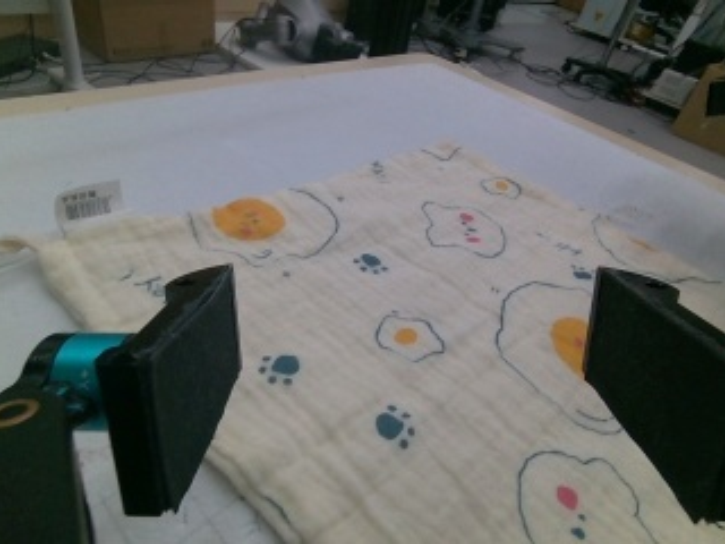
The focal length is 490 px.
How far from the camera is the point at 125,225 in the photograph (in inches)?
9.45

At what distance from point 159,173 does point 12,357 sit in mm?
140

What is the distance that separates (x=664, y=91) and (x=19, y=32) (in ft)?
11.01

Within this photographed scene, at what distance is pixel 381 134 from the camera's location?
0.38 meters

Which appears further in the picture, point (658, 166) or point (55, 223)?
point (658, 166)

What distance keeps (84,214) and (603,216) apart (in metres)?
0.32

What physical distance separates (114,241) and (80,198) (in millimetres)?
33

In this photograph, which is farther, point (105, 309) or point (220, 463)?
point (105, 309)

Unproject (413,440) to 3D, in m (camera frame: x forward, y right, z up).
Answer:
(0.176, 0.018, -0.061)

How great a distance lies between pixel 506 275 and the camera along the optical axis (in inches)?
10.48

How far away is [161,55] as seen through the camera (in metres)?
2.21

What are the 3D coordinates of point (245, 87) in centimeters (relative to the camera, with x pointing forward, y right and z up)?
(40.8, -9.7, 15.3)

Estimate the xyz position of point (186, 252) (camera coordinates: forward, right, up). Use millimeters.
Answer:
(234, -83, 9)

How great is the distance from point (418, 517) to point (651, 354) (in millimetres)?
102

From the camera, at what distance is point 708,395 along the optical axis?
2.67 inches

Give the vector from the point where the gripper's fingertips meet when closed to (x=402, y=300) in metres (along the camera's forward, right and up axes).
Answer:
(0.121, 0.009, -0.006)

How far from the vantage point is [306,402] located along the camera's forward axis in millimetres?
181

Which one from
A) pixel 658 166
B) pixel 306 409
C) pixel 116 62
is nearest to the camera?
pixel 306 409

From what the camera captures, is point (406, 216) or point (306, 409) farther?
point (406, 216)

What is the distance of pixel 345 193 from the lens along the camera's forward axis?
303 mm

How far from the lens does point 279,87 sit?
422mm

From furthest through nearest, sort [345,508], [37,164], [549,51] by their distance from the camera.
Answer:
[549,51] → [37,164] → [345,508]

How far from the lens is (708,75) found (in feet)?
8.33

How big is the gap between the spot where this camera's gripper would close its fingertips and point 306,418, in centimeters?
8.3

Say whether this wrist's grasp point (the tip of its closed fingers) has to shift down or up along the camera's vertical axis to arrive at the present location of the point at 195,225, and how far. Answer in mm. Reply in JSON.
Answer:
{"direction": "up", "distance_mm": 31}

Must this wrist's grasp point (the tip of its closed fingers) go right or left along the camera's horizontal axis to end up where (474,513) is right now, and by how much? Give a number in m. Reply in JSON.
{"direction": "right", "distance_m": 0.026}

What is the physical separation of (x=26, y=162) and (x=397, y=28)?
1243 mm
